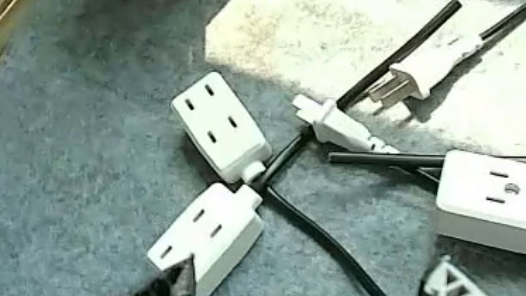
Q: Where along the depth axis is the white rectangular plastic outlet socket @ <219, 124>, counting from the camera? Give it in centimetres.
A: 30.2 cm
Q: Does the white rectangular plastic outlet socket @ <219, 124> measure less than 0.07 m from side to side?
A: yes
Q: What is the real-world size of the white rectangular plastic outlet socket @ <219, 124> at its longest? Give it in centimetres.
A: 5.4 cm
